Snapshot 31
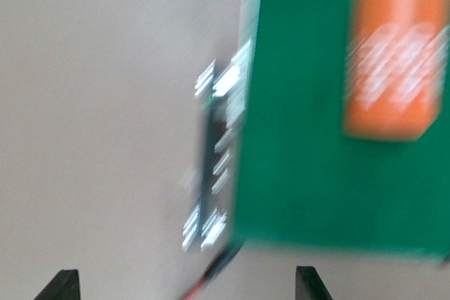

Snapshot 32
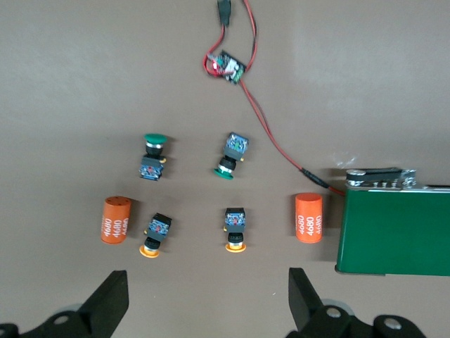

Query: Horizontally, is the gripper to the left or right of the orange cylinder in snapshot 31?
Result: Left.
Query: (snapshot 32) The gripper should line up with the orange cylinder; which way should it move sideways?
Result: Left.
